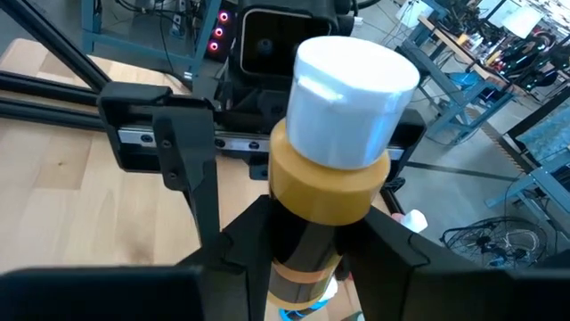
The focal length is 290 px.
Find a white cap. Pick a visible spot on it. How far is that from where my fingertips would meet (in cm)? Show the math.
Where the fingertips would meet: at (311, 207), depth ≈ 10.9 cm
White cap: at (354, 81), depth ≈ 5.9 cm
Ahead = object depth - fingertip depth = 5.9 - 10.9 = -5.0 cm
Right of the fingertips ≈ 0.4 cm
Down from the fingertips ≈ -3.4 cm
Straight-line distance = √(ahead² + right² + down²) = √((-5.0)² + 0.4² + (-3.4)²) = 6.1 cm
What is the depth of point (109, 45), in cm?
160.9
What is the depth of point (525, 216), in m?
2.730
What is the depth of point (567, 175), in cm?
241.7
